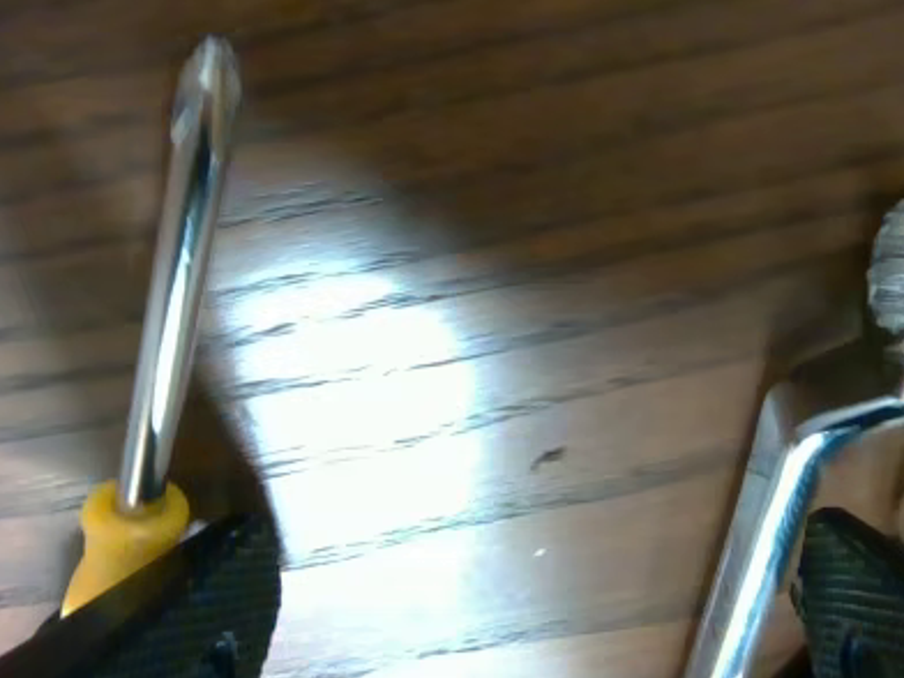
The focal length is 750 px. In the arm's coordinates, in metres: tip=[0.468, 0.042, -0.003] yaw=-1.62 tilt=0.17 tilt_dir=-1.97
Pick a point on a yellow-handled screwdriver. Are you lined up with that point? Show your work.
Yellow-handled screwdriver: at (132, 515)
Going straight down, the gripper lands at: (513, 526)
Error right in the image ≈ -0.044 m
Error up in the image ≈ 0.016 m
Image right, in the arm's axes = (cos(yaw), sin(yaw)) = (cos(-1.62), sin(-1.62)) = (-0.049, -0.999)
Image up, in the arm's axes = (-sin(yaw), cos(yaw)) = (0.999, -0.049)
Move = error right × image right + error up × image up = -0.044 × (-0.049, -0.999) + 0.016 × (0.999, -0.049) = (0.018, 0.043) m
New position = tip + move = (0.468, 0.042) + (0.018, 0.043) = (0.486, 0.085) m
Distance to move = √(0.018² + 0.043²) = 0.047 m
Lined up (within 0.02 m)? 0.047 ≥ 0.02, so no
